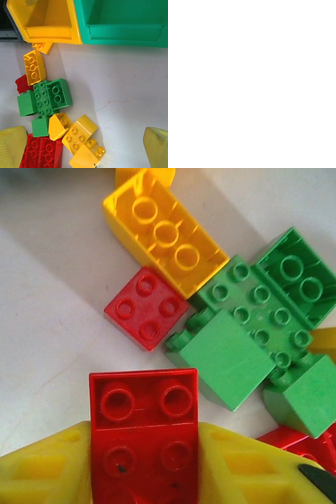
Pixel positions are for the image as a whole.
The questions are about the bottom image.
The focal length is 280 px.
**What's the minimum gripper opening that fits around the small red square brick near column 146, row 308?**
The true width of the small red square brick near column 146, row 308 is 3.1 centimeters.

**Report the point-to-point distance between the small red square brick near column 146, row 308 and the yellow brick near column 164, row 234.**
The straight-line distance between the small red square brick near column 146, row 308 and the yellow brick near column 164, row 234 is 3.9 centimeters.

**What is the depth value of the yellow brick near column 164, row 234?**
The yellow brick near column 164, row 234 is at a depth of 14.0 centimeters.

